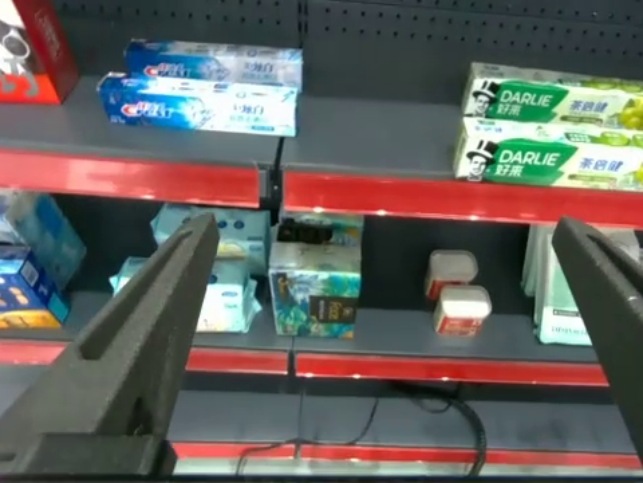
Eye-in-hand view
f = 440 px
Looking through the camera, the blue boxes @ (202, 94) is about 45.7 cm away.
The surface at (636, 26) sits 59.5 cm from the camera.
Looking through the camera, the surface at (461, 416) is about 104.2 cm away.
